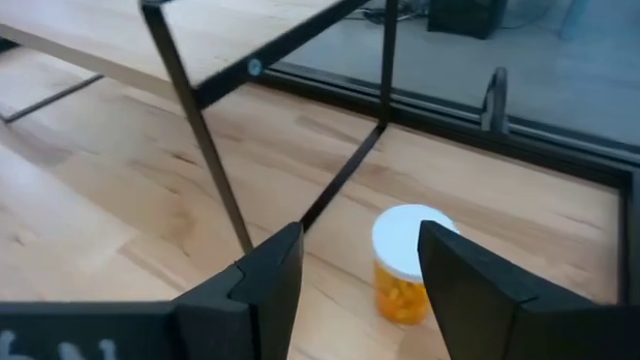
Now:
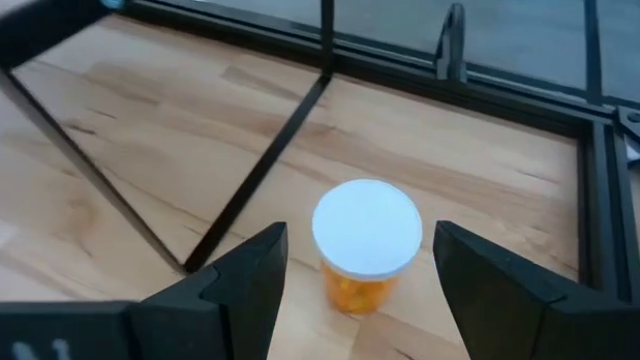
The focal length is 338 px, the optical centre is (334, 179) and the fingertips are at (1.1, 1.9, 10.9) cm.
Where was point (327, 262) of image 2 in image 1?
[378, 275]
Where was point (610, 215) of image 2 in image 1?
out of view
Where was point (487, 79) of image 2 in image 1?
[527, 131]
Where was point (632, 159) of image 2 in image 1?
out of view
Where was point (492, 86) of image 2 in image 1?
[532, 137]
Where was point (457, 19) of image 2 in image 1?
[500, 80]
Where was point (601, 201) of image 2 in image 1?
[639, 245]
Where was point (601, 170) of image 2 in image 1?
out of view
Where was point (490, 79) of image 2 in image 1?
[531, 131]
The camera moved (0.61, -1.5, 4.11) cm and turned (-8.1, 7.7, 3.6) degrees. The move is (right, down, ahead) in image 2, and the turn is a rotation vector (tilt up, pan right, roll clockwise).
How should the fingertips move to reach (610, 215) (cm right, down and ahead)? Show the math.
In image 1: out of view, so can't triangulate
Depth ~ 20.4 cm
Right of the camera ~ 16.9 cm
Down from the camera ~ 2.2 cm
From the fingertips = (right, down, depth) - fingertips = (16.9, 2.2, 20.4) - (1.1, 1.9, 10.9) = (15.8, 0.3, 9.5) cm
Would the fingertips close on that exact spot? no
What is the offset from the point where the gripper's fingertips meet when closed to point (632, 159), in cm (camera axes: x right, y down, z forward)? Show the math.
In image 1: out of view, so can't triangulate
Depth ~ 23.0 cm
Right of the camera ~ 20.6 cm
Down from the camera ~ -1.4 cm
From the fingertips = (right, down, depth) - fingertips = (20.6, -1.4, 23.0) - (1.1, 1.9, 10.9) = (19.5, -3.3, 12.1) cm
Would the fingertips close on that exact spot? no
